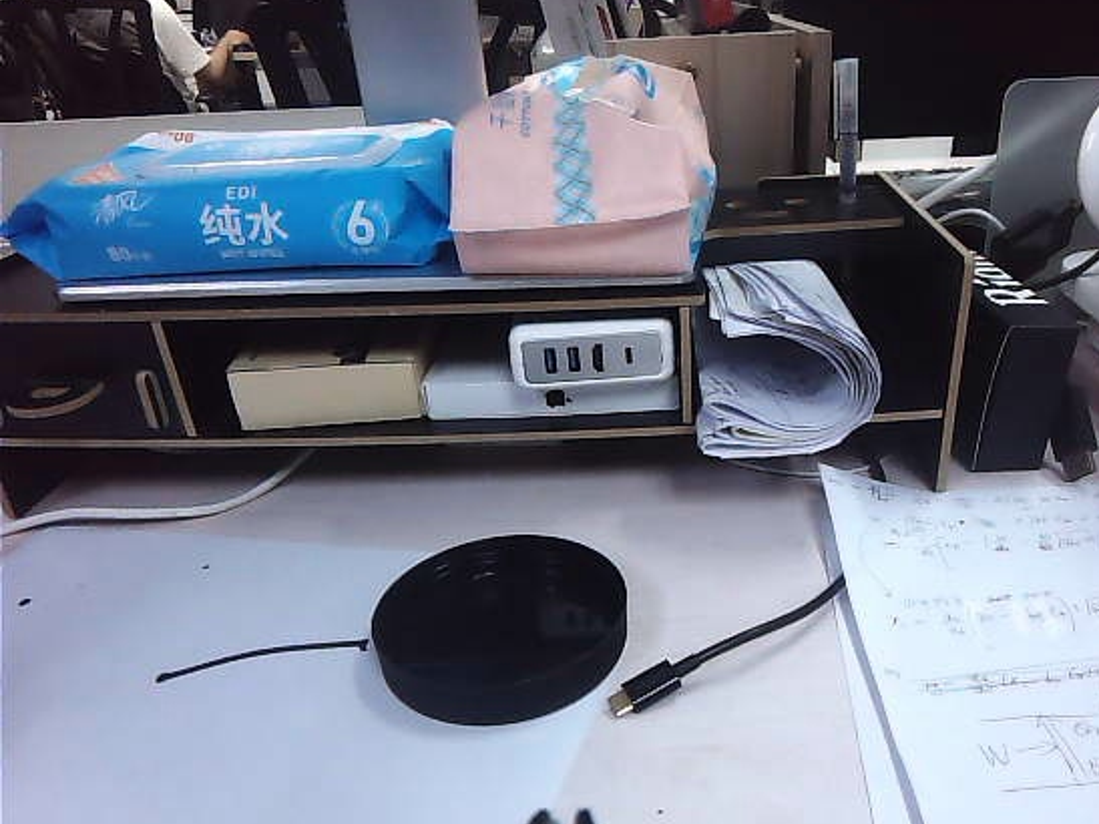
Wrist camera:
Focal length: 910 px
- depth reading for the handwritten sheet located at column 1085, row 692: 331 mm
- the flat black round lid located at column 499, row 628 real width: 96 mm
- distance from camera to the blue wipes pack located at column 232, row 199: 409 mm
